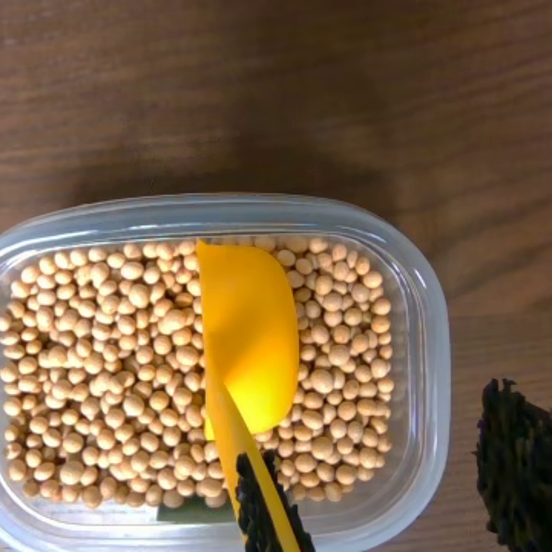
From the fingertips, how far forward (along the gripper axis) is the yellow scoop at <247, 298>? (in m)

Roughly 0.062 m ahead of the tips.

